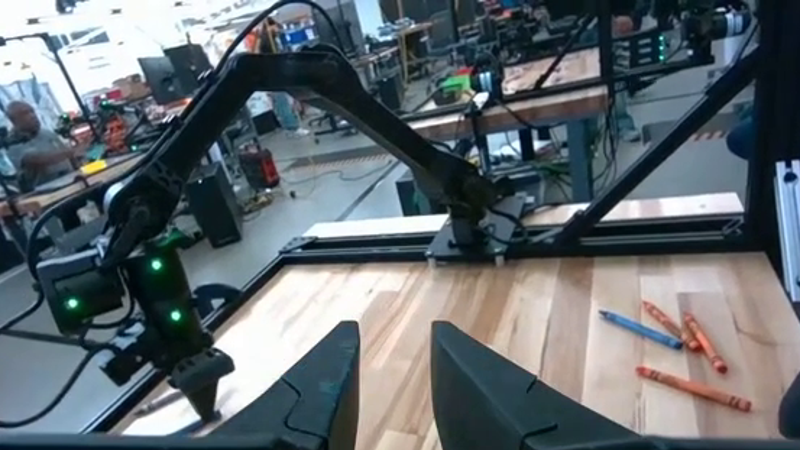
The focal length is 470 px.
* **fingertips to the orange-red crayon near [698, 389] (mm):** 430
